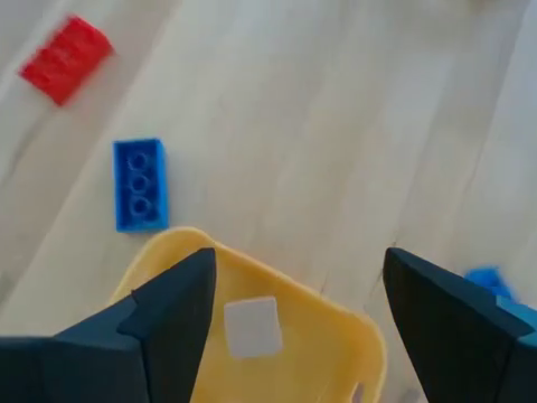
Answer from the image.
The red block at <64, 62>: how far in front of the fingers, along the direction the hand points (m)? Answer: 0.196 metres
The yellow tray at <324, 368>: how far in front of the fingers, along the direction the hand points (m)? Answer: 0.101 metres
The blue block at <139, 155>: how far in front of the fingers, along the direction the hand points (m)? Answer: 0.161 metres
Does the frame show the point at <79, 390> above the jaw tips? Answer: no
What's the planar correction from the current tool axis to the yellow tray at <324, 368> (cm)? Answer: 3.3 centimetres to the right / 13.8 centimetres down
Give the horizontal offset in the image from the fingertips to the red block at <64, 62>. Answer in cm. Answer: 16.2 centimetres to the left
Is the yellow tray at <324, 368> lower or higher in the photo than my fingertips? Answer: lower
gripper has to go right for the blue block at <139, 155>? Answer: no
